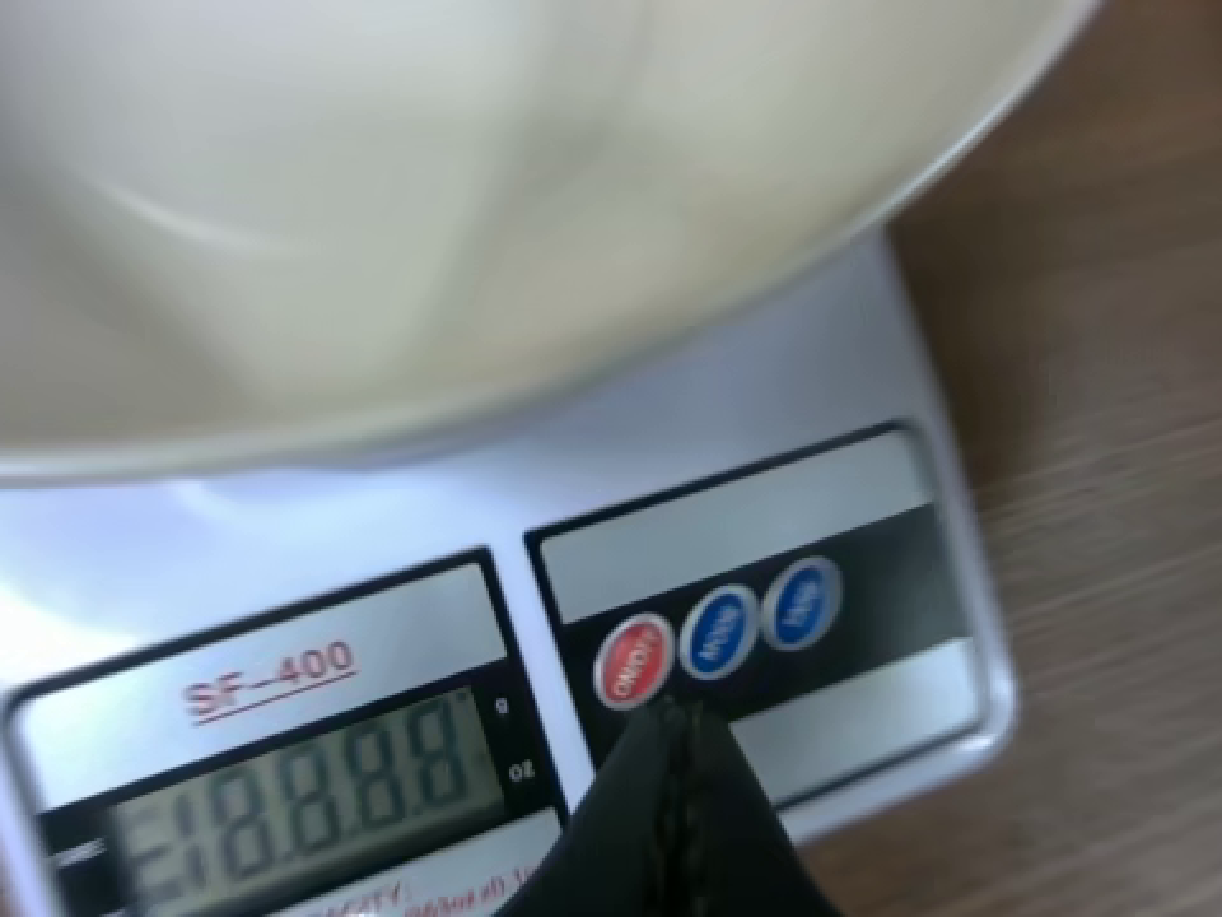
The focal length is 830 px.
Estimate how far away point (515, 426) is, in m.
0.127
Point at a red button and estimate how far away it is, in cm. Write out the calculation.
Pixel: (635, 666)
Opposite edges: (594, 662), (670, 662)
Span in pixels = 670 − 594 = 76 px
Physical span ≈ 1.2 cm
Distance = focal length × physical span ÷ span in pixels = 830 × 1.2 ÷ 76 = 13.1 cm
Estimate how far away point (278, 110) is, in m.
0.111
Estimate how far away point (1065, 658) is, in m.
0.162
